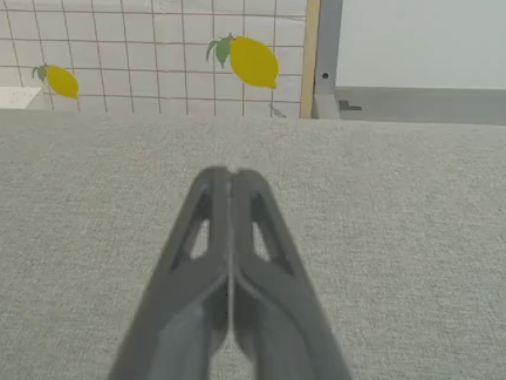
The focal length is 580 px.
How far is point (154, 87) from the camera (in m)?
0.940
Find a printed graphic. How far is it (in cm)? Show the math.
Pixel: (252, 60)
Edges: (217, 40), (275, 76)
Span in pixels = sqrt((275 - 217)^2 + (76 - 40)^2) = 68 px
Physical span: about 10.8 cm
Distance = focal length * physical span / span in pixels = 580 * 10.8 / 68 = 92.1 cm
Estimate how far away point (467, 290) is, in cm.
28.4
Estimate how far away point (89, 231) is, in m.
0.317
